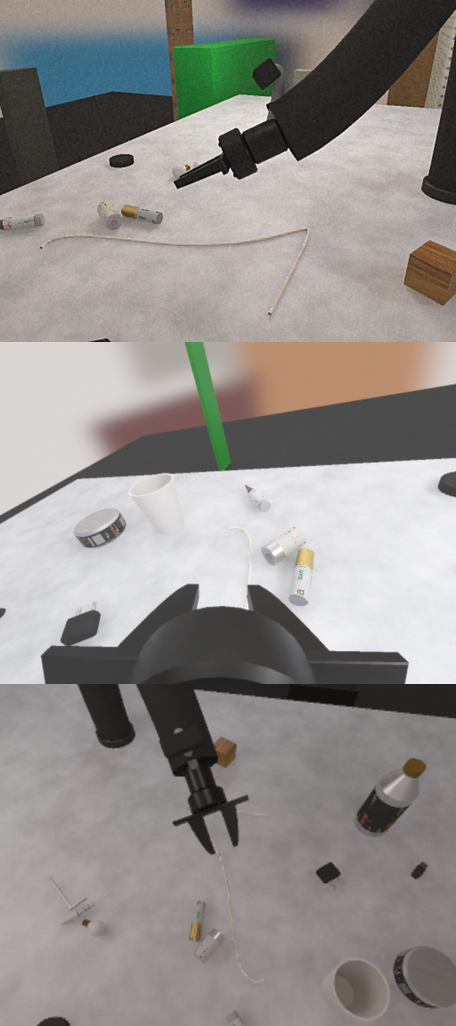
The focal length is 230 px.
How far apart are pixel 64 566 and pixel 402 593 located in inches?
18.34

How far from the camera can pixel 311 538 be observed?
30.1 centimetres

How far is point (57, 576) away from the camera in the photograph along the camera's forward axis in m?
0.355

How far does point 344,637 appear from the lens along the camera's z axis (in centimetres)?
19.3

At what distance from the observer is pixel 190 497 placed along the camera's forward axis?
47.9 centimetres

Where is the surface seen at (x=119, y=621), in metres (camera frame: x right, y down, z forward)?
(-0.126, 0.126, 0.256)

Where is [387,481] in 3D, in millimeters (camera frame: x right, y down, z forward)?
(243, -48, 369)

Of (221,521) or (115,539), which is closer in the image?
(221,521)

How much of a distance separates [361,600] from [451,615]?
0.209 ft

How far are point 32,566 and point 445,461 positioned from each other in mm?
710

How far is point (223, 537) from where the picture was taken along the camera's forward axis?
1.128ft

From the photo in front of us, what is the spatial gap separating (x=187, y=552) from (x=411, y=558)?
10.41 inches

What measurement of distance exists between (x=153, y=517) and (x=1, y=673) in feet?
0.805

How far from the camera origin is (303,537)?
0.915ft

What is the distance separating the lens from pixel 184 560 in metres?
0.320

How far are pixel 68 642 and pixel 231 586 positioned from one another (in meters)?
0.187

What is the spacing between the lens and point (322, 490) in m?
0.389

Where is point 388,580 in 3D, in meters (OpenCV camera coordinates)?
(0.156, 0.066, 0.229)

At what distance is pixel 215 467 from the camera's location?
290.4cm
